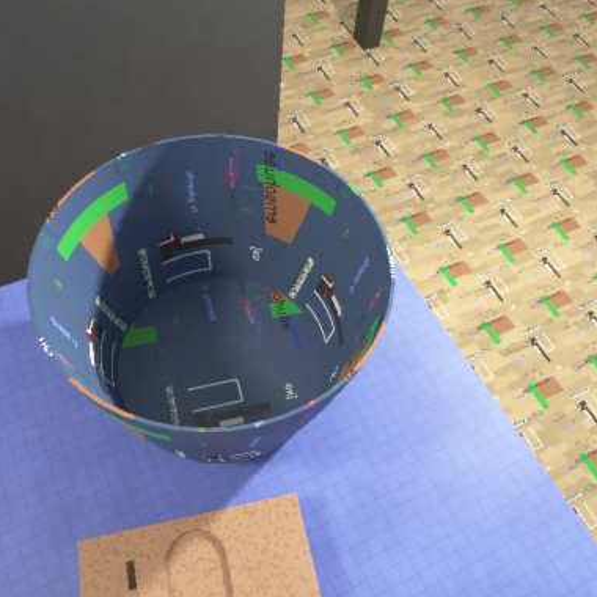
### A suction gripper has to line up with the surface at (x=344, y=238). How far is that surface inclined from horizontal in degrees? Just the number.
79

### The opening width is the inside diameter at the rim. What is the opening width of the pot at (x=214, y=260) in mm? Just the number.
233

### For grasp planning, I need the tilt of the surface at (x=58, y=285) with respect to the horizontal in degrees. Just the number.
79

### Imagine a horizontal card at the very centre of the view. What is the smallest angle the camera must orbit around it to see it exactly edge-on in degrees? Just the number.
56

